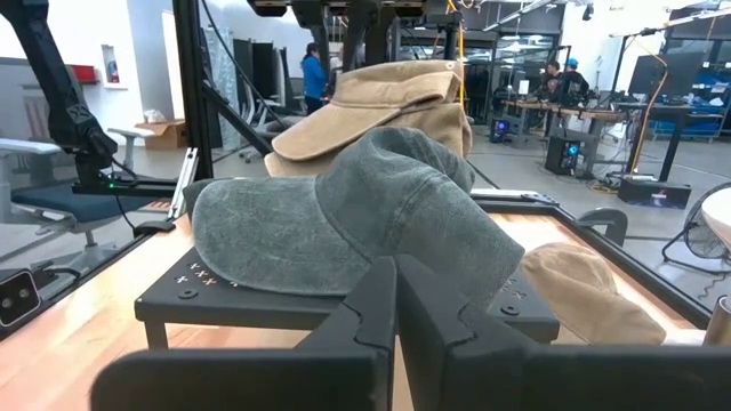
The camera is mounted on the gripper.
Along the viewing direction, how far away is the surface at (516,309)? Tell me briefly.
0.19 m or so.
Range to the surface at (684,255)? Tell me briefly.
2.66 m, roughly.
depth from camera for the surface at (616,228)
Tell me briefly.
It's roughly 0.65 m from the lens.
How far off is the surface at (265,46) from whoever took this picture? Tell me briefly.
Looks like 5.18 m.
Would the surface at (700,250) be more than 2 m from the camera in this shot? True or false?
True
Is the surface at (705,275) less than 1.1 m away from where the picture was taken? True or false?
False
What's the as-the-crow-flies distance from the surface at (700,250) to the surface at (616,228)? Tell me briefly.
Around 2.67 m, point to point.
